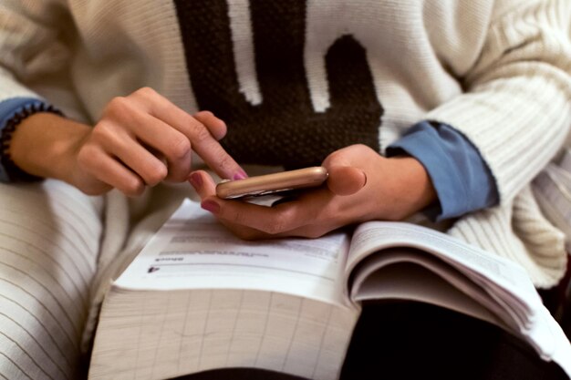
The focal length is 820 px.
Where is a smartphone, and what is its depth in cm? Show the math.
Position in the image: (272, 183)
Opposite edges: (216, 191), (327, 174)
Span in the image = sqrt((327 - 216)^2 + (191 - 174)^2) = 112 px
Real span ≈ 7.4 cm
Depth = focal length * real span / span in the image = 820 * 7.4 / 112 = 54.2 cm
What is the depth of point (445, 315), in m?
0.609
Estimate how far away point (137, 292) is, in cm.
54.7
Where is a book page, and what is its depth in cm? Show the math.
Position in the image: (235, 260)
Opposite edges: (139, 254), (343, 267)
Span in the image = sqrt((343 - 139)^2 + (267 - 254)^2) = 204 px
Real span ≈ 14.6 cm
Depth = focal length * real span / span in the image = 820 * 14.6 / 204 = 58.7 cm
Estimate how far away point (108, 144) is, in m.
0.602
